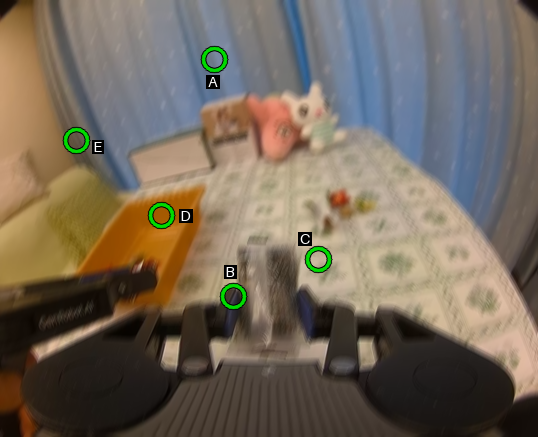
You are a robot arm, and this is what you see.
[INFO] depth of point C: 35.7cm.
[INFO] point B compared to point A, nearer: Point B.
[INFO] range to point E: 122.7cm.
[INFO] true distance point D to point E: 137.5cm.
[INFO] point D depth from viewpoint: 52.0cm.
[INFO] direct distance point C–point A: 87.7cm.
